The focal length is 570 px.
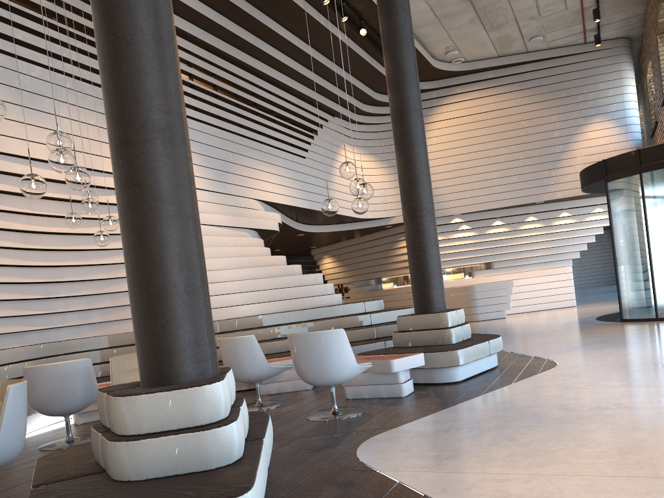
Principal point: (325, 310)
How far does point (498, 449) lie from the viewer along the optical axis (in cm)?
340

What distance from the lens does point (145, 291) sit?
260 centimetres

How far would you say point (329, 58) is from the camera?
37.4 ft

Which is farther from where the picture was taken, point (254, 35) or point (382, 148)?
point (382, 148)

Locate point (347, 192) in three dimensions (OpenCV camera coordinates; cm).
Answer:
(51, -278, 1346)

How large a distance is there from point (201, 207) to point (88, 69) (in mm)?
2350

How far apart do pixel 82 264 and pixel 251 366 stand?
9.53 feet

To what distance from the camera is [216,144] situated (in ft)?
29.5

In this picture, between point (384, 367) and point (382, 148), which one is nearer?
point (384, 367)

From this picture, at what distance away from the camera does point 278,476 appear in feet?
11.3

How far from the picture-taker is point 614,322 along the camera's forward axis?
9822mm

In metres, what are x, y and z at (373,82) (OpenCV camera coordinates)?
(1.10, -5.19, 12.96)

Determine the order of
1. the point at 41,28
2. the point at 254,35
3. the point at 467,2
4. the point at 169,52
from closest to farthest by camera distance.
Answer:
the point at 169,52 → the point at 41,28 → the point at 254,35 → the point at 467,2

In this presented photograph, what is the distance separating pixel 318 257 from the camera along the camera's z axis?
18791 mm

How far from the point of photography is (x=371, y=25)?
10.9 metres

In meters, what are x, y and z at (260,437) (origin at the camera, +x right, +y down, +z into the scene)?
(-0.34, 0.65, 2.95)

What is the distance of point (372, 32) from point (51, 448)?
31.4 feet

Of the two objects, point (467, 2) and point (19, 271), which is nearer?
point (19, 271)

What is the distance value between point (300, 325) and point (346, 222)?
6974 millimetres

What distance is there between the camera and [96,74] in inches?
273

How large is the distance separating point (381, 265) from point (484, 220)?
3.23 m

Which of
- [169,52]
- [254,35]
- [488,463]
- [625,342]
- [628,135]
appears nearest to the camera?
[169,52]

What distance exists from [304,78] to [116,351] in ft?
22.5
